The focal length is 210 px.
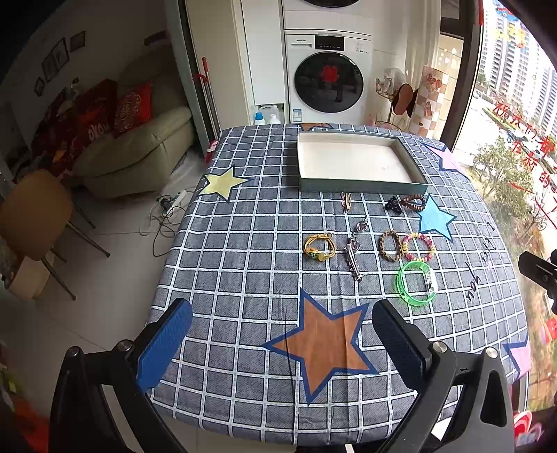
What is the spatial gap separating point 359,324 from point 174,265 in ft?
1.053

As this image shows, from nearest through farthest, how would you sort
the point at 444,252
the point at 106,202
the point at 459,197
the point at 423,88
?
the point at 444,252
the point at 459,197
the point at 423,88
the point at 106,202

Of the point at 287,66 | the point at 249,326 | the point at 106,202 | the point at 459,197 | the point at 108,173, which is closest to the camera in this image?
the point at 249,326

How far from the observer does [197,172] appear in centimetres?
142.2

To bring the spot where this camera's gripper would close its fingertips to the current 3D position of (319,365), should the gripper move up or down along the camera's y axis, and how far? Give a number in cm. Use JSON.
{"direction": "down", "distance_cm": 13.3}

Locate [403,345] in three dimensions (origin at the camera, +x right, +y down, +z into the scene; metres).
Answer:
(0.052, 0.045, 0.071)

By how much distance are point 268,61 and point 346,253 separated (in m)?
1.496

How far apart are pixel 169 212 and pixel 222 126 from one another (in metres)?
0.646

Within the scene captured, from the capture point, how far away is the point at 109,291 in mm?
921

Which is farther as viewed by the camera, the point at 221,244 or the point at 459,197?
the point at 459,197

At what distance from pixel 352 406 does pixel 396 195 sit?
1.342ft

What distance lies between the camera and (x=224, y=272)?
1.110 ft

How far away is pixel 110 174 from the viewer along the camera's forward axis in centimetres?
103.0

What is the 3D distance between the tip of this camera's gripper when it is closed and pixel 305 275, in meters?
0.198

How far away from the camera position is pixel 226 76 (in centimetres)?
95.6

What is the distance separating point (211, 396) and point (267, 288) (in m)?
0.184

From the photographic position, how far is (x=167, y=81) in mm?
1047

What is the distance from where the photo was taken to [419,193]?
1.324ft

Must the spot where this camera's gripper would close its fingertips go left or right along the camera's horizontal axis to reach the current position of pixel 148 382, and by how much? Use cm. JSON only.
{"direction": "left", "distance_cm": 5.1}

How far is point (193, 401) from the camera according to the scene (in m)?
0.219

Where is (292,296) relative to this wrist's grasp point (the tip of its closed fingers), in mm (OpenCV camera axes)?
(17, 51, 177)

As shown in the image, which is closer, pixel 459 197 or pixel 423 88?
pixel 459 197

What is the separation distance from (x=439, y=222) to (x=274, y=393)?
1.446ft

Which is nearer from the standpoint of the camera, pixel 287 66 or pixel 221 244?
pixel 221 244

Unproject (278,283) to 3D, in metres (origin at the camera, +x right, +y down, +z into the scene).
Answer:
(-0.004, 0.068, 0.322)

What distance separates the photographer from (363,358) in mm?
246

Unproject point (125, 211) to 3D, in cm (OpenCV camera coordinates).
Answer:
(-114.2, -19.6, 127.2)
